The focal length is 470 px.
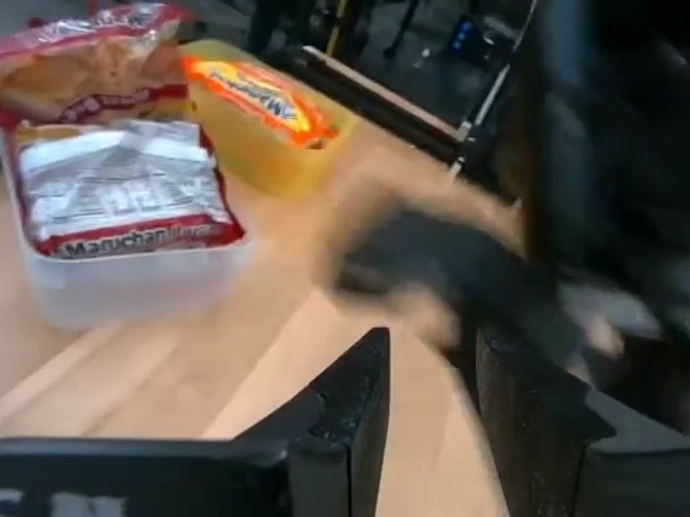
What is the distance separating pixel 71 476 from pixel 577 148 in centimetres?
14.6

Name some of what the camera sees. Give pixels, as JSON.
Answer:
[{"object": "clear bin", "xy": [125, 273]}]

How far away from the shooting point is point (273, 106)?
44.2 centimetres

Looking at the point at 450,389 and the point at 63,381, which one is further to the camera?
the point at 450,389

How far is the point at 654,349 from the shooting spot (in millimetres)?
147

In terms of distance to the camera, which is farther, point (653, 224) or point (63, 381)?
point (63, 381)

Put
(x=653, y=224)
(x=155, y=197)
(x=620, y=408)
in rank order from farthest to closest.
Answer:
1. (x=155, y=197)
2. (x=653, y=224)
3. (x=620, y=408)

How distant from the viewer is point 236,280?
370 millimetres

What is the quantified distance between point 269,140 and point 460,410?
28.8 centimetres

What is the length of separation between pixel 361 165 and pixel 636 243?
47.5 centimetres

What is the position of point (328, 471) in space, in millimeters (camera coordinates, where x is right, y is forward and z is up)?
(-2, 49, -23)

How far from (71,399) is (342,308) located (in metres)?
0.198

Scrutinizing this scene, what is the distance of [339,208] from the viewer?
501 mm

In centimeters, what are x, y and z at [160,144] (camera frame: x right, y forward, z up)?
(-12.2, 32.2, 7.6)

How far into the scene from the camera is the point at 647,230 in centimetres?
14.0

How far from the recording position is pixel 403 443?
1.032 ft

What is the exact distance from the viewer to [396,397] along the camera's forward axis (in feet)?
1.121

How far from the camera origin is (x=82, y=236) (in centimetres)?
27.1
